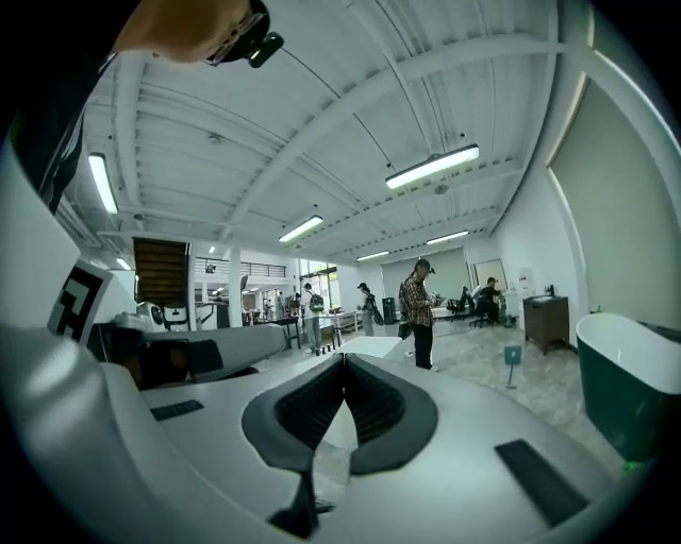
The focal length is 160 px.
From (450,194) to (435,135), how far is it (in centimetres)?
156.4

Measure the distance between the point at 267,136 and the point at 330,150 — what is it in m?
0.717

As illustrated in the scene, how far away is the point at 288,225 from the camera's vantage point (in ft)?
10.902

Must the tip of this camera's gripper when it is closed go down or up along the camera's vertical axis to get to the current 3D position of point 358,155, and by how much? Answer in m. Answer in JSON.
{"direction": "up", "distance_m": 1.529}

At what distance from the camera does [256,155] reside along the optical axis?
1.500 m

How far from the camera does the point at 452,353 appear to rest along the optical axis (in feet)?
7.813

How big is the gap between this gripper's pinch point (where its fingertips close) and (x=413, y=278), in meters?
2.162

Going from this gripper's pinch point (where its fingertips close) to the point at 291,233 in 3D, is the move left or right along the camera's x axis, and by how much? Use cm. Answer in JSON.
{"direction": "left", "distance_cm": 100.5}

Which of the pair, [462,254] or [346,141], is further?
[462,254]

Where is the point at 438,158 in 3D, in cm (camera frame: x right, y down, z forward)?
(104.7, -129.3, 141.0)

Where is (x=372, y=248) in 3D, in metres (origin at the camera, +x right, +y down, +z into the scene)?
(0.907, -0.862, 5.043)

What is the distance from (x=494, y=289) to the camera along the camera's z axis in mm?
3351

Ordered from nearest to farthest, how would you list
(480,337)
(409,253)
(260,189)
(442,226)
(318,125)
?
(318,125)
(260,189)
(480,337)
(442,226)
(409,253)

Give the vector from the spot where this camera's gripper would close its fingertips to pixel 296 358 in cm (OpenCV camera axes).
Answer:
(-104.6, 178.0, 313.1)

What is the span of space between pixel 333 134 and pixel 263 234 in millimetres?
2788

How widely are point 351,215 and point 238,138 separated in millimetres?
2364

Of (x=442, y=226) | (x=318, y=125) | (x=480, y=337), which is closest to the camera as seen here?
(x=318, y=125)

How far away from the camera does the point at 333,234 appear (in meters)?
3.521

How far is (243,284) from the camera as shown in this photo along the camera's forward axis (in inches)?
146.99

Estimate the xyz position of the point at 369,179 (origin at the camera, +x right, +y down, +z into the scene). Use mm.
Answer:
(375, -1425, 2168)

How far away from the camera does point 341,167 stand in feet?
6.227

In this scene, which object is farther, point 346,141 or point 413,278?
point 413,278

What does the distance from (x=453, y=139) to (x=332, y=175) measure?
1.658 meters

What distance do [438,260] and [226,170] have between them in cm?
557.3

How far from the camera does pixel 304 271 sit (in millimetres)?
5022

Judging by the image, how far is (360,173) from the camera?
2.042 metres

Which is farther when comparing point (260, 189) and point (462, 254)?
point (462, 254)
